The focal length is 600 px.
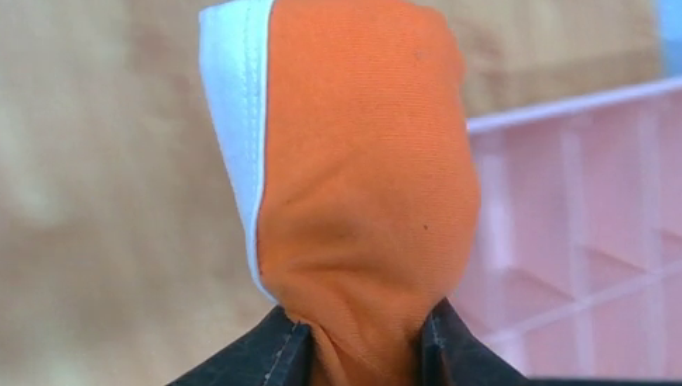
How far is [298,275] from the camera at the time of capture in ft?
0.394

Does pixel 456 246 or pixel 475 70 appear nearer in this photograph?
pixel 456 246

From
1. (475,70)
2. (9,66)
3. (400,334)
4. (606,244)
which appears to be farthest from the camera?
(606,244)

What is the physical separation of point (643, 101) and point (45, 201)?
1.136 ft

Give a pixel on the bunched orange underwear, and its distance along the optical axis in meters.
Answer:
[362, 159], 0.121 meters

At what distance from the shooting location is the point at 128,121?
0.303m

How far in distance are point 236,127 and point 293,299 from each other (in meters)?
0.037

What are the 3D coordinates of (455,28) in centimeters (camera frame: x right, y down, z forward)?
(6.9, -9.8, 36.2)

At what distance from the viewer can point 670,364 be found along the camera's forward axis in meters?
0.413

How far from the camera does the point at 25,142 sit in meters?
0.289

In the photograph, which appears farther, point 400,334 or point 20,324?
point 20,324

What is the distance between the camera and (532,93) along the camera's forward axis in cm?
38.8

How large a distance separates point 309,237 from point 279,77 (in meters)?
0.033

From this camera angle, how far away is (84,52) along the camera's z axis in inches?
11.53

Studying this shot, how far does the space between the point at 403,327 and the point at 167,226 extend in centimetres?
22.3

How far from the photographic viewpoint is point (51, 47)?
28.8 centimetres

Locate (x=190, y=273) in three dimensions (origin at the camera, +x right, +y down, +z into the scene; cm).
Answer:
(-7.8, 4.2, 32.2)

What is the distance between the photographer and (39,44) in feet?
0.939

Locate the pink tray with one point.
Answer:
(650, 216)
